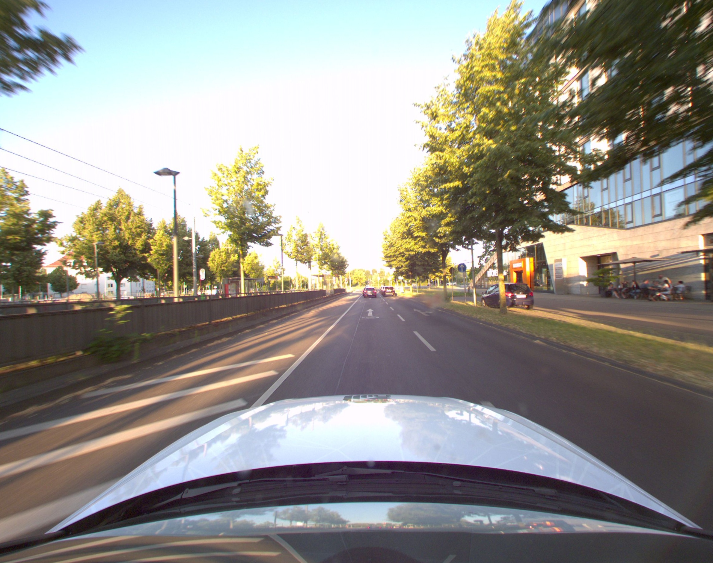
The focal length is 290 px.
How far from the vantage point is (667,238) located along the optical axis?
1801 centimetres

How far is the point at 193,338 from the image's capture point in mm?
8454

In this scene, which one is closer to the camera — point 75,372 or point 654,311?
point 75,372

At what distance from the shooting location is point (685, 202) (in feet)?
15.6

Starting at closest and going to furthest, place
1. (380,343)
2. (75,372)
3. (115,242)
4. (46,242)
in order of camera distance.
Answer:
1. (75,372)
2. (380,343)
3. (46,242)
4. (115,242)

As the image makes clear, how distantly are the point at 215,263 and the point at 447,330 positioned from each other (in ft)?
98.6

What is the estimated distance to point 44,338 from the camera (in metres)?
4.81

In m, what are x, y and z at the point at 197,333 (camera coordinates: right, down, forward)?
(-4.71, 1.53, 8.70)

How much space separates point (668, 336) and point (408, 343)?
7367 mm

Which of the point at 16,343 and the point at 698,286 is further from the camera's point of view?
the point at 698,286

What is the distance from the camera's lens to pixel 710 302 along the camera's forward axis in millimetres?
14506

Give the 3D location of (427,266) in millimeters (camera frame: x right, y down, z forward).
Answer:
(10014, -2047, 40688)

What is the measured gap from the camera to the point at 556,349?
21.8 feet

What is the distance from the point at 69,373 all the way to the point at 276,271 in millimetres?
49910

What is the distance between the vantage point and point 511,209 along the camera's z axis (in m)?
10.6

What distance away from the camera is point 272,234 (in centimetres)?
1399

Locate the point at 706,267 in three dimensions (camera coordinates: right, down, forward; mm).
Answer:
(19799, -768, 15994)

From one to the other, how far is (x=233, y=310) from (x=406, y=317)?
793cm

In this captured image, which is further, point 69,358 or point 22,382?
point 69,358

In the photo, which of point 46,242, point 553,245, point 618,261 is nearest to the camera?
point 46,242

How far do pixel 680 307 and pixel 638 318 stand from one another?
4960mm

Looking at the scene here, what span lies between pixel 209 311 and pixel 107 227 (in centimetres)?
3274

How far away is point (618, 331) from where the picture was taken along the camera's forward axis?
7980 mm
